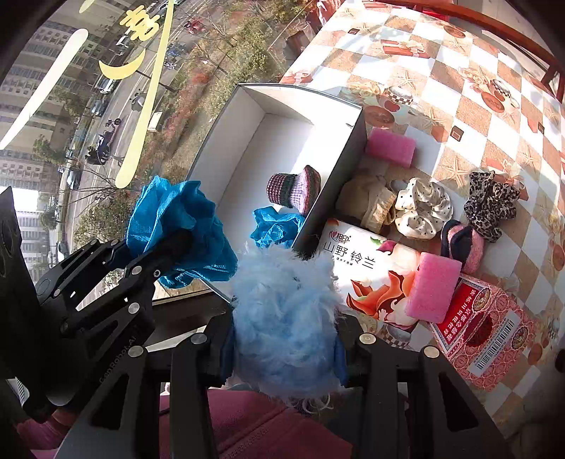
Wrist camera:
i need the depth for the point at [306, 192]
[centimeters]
27.8 centimetres
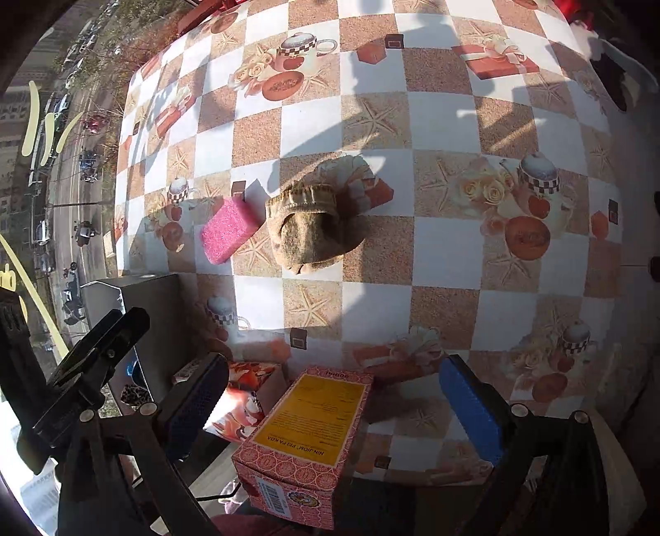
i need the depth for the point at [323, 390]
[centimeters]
22.9 centimetres
